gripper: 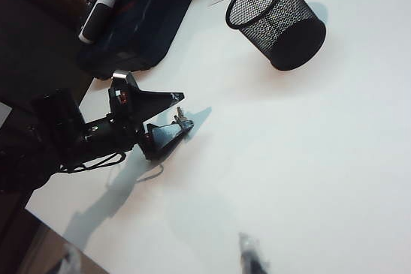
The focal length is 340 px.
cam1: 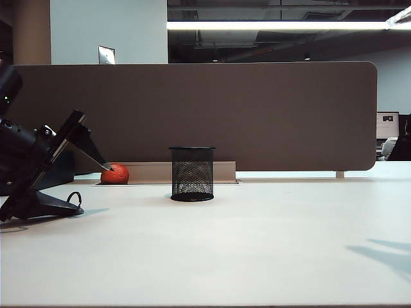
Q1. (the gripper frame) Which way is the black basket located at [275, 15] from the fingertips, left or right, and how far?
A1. 9.9 cm right

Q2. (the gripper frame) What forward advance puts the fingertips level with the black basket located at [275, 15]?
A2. 34.4 cm

